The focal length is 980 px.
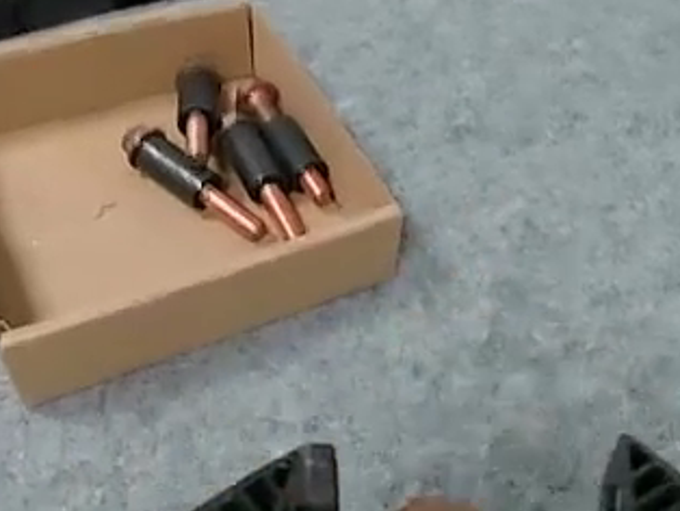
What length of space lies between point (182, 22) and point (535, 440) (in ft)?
0.805

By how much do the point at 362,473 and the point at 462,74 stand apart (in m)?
0.229

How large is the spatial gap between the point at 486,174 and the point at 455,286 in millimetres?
68

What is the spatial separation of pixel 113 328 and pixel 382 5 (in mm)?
271

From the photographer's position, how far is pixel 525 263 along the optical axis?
0.415 meters

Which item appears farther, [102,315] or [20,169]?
[20,169]

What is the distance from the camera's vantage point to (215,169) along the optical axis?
0.437 m

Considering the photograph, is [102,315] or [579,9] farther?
[579,9]

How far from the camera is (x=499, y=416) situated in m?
0.368

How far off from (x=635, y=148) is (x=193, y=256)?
208 millimetres

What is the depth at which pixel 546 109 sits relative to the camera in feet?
1.566

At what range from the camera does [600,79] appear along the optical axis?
1.604 ft

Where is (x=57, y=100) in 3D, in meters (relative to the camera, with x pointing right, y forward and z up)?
(-0.130, 0.464, 0.071)

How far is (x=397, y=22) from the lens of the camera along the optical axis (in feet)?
1.754

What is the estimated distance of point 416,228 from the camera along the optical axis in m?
0.433

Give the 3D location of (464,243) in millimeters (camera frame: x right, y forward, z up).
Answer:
(54, 425, 5)

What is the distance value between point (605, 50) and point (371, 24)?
124 millimetres

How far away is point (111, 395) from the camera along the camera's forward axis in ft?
1.257

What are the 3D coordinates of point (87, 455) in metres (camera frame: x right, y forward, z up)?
(-0.093, 0.367, -0.074)

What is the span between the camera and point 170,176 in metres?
0.426
